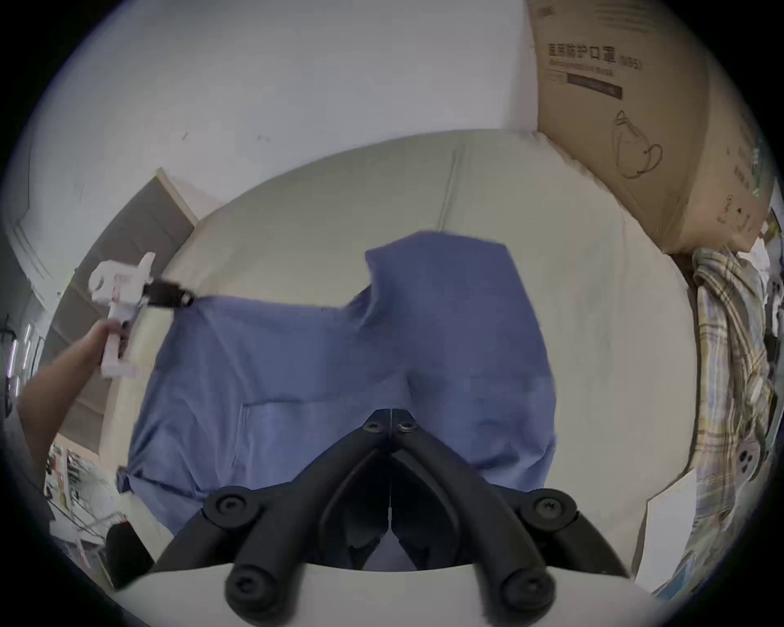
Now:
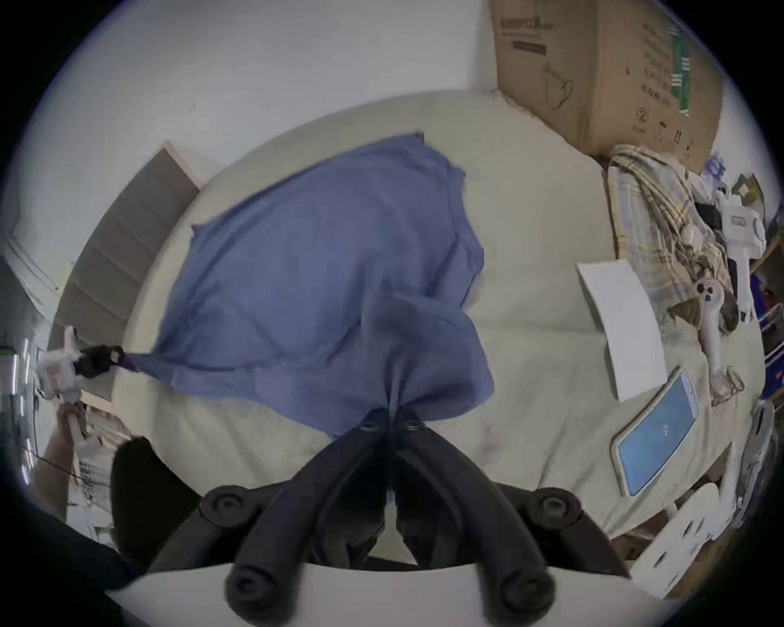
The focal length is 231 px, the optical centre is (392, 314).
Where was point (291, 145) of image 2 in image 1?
[285, 195]
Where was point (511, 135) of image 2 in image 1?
[587, 222]
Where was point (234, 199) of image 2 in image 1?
[210, 270]
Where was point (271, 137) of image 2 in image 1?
[269, 175]
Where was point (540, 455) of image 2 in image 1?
out of view
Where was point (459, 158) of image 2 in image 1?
[530, 279]
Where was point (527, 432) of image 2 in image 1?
out of view
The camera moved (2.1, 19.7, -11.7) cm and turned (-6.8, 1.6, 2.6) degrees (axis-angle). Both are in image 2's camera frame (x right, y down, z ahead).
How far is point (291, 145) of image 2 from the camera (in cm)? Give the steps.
Same point in image 1: (285, 195)
Lens distortion: too large to triangulate
Estimated depth ≈ 58.9 cm
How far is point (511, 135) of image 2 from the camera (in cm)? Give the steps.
Same point in image 1: (587, 222)
Lens distortion: too large to triangulate
Estimated depth ≈ 34.1 cm
